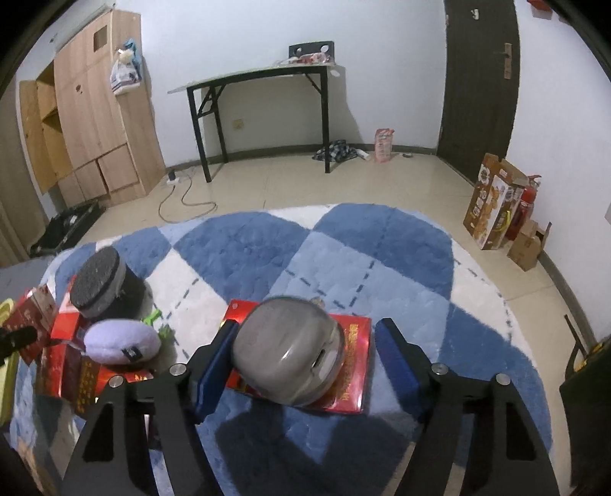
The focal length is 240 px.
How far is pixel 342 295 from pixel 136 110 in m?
2.200

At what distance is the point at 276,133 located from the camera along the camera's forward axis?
1.849m

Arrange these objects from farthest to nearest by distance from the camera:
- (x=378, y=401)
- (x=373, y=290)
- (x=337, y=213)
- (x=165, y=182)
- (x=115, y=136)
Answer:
(x=165, y=182), (x=115, y=136), (x=337, y=213), (x=373, y=290), (x=378, y=401)

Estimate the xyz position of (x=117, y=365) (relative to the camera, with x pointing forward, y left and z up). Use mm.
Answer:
(127, 141, -78)

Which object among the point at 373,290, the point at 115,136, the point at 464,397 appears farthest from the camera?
the point at 115,136

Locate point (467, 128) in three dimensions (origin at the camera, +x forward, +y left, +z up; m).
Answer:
(1.349, -1.295, 1.062)

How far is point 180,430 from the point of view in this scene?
47mm

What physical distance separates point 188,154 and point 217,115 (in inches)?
18.92

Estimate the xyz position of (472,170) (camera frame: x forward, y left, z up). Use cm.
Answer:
(145.6, -133.1, 72.6)

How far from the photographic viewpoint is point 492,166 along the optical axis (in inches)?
32.87

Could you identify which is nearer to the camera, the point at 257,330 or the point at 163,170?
the point at 257,330

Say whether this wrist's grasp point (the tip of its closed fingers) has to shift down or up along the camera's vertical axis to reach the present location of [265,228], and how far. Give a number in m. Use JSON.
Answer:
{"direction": "up", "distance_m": 0.072}

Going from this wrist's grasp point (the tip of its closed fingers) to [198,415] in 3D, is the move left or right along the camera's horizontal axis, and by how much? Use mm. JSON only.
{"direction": "left", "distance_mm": 36}

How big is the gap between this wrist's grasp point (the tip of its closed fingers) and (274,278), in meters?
0.079

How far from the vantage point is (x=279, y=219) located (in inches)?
10.06

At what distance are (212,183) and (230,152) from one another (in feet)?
1.580

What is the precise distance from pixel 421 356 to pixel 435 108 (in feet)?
7.861

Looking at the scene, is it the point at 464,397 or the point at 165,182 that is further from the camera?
the point at 165,182

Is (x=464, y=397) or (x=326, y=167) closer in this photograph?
(x=464, y=397)

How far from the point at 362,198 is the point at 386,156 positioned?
68.1cm

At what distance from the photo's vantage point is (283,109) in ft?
5.571

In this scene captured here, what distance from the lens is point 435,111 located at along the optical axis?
1634 millimetres

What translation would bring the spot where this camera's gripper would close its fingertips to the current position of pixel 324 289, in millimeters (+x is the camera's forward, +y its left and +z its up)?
(57, -15, 16)

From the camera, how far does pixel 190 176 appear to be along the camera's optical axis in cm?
179.8

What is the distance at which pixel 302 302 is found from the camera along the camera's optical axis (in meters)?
0.111

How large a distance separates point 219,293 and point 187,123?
7.066 feet

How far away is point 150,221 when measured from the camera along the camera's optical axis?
1378 mm
